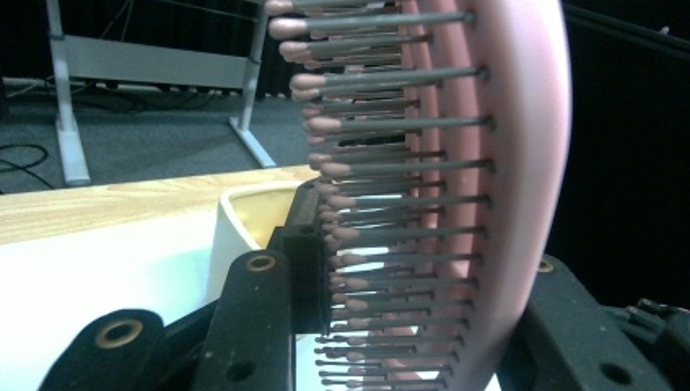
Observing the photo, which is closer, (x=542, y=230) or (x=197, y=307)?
(x=542, y=230)

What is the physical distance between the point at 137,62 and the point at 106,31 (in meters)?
0.220

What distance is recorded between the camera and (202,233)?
366 mm

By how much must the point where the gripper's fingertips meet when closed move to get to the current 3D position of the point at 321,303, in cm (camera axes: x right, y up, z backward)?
(-1.5, -1.8, 2.9)

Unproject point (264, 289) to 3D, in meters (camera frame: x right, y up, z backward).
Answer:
(-0.015, -0.018, -0.067)

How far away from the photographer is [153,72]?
148.8cm

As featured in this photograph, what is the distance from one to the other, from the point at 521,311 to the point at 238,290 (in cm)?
5.3

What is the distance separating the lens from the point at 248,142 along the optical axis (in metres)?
1.767

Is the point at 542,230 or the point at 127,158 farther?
the point at 127,158

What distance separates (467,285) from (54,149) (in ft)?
5.604

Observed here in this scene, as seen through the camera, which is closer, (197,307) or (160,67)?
(197,307)

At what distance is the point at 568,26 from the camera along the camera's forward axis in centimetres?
95.6

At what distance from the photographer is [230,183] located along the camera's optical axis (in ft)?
1.590

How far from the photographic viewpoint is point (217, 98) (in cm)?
211.4

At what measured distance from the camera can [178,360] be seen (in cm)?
6.2

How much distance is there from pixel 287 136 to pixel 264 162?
0.402m

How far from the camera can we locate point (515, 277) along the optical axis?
0.199 feet

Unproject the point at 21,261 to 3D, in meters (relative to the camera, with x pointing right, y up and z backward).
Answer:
(-0.258, -0.052, -0.280)

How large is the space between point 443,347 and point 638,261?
1083mm

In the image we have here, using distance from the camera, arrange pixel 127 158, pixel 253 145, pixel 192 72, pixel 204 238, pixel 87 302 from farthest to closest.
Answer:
1. pixel 253 145
2. pixel 192 72
3. pixel 127 158
4. pixel 204 238
5. pixel 87 302

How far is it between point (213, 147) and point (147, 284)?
149.1 cm

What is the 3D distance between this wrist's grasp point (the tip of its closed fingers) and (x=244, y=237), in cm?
13.2

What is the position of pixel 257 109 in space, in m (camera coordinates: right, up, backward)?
(-0.536, 0.529, -2.173)

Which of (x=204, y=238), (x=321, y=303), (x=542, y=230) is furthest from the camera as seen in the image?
(x=204, y=238)

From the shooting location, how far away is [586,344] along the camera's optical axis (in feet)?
0.178

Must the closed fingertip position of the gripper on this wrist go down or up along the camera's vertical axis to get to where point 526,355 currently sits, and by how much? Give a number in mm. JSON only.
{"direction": "down", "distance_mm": 22}

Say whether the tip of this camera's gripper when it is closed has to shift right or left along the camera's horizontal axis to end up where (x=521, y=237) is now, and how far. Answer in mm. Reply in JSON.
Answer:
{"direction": "right", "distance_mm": 19}
